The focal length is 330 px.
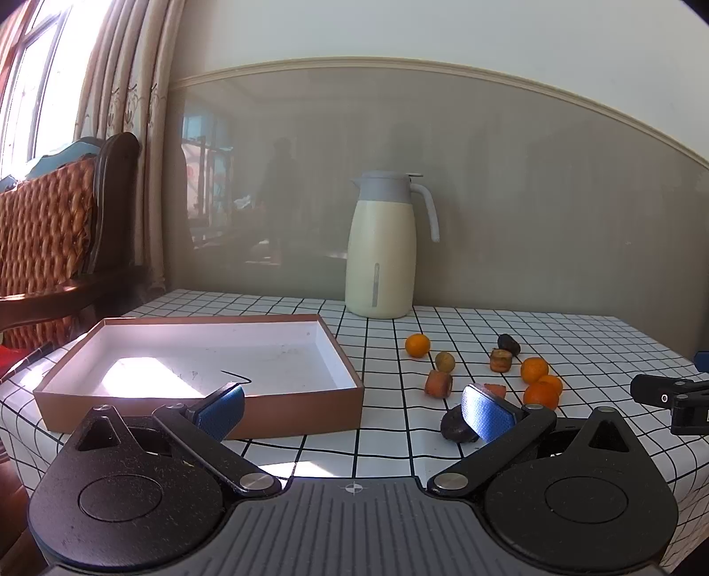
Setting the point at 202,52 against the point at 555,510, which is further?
the point at 202,52

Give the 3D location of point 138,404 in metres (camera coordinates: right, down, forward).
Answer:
(-0.183, 0.084, 0.229)

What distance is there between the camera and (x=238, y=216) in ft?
2.411

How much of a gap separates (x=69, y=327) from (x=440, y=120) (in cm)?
96.0

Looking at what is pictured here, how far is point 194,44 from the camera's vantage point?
0.624 meters

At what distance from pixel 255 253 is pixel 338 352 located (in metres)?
0.471

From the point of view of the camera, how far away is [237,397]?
120 millimetres

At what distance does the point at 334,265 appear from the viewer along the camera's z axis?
748mm

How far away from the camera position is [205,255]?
76.4 cm

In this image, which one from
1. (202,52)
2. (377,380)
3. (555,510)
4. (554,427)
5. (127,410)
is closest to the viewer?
(555,510)

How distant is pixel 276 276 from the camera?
0.764 metres

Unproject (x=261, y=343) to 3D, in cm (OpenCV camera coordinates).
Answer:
(-13.4, 5.3, 46.3)

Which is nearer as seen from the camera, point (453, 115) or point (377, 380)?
point (377, 380)

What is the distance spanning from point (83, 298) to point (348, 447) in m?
0.573

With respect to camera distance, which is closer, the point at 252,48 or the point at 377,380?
the point at 377,380

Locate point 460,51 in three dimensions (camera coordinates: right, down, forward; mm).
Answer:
(258, -621, 600)

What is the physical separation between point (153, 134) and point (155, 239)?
27.4cm

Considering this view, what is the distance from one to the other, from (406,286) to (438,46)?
23.67 inches

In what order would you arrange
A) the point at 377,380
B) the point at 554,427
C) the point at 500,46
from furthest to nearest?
the point at 500,46 → the point at 377,380 → the point at 554,427

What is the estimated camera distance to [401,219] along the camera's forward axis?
1.928 feet

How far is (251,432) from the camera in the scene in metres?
0.272

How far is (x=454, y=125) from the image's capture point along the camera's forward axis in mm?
645

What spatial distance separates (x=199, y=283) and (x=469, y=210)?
0.679 metres
